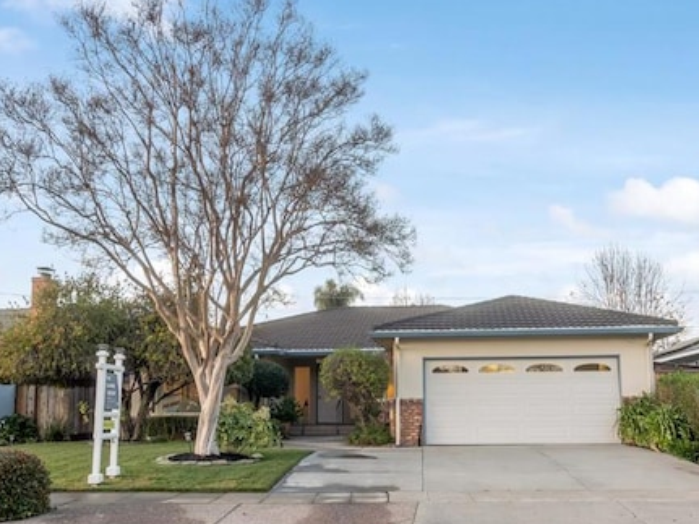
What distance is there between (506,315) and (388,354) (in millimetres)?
3819

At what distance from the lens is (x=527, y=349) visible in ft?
68.5

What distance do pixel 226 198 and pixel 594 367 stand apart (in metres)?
10.3

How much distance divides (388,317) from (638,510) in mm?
22468

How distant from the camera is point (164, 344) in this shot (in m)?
22.2

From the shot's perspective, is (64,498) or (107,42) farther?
(107,42)

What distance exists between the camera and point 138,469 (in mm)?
15582

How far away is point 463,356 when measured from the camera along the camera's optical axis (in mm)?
21131

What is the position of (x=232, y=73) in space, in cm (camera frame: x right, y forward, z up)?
(-225, 1653, 364)

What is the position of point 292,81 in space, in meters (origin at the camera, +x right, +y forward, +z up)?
(-1.10, 16.65, 3.53)

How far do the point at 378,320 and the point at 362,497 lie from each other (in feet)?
66.9

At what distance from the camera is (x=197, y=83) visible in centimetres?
1646

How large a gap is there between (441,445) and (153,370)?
8113 mm

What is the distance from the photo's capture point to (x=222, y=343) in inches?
668

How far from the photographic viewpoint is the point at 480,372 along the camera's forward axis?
21.0 m

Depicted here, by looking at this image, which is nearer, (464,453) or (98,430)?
(98,430)

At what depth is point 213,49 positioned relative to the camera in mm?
16511

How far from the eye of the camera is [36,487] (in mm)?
11687

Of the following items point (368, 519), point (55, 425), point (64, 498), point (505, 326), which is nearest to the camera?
point (368, 519)

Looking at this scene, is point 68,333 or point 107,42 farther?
point 68,333

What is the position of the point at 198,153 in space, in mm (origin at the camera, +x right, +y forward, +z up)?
(-2922, 16565, 2108)

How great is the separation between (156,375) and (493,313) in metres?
9.37

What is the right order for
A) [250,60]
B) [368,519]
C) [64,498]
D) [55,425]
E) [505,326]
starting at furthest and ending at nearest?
1. [55,425]
2. [505,326]
3. [250,60]
4. [64,498]
5. [368,519]
